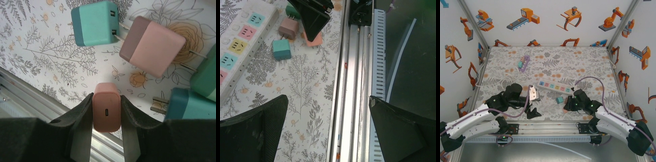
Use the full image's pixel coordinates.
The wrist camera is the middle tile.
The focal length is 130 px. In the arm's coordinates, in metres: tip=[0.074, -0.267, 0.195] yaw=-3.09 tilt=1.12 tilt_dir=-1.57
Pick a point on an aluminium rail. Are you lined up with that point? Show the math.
Aluminium rail: pixel (355, 84)
Going straight down, the gripper lands at: (321, 107)
Gap right in the image ≈ 0.089 m
Gap up in the image ≈ 0.059 m
Image right, in the arm's axes = (cos(yaw), sin(yaw)) = (cos(-3.09), sin(-3.09)) = (-0.999, -0.052)
Image up, in the arm's axes = (-sin(yaw), cos(yaw)) = (0.052, -0.999)
Move = gap right × image right + gap up × image up = 0.089 × (-0.999, -0.052) + 0.059 × (0.052, -0.999) = (-0.086, -0.064) m
Goal = tip + move = (0.074, -0.267) + (-0.086, -0.064) = (-0.012, -0.331) m
Length of the move = √((-0.086)² + (-0.064)²) = 0.107 m
Lined up (within 0.02 m)? 0.107 ≥ 0.02, so no
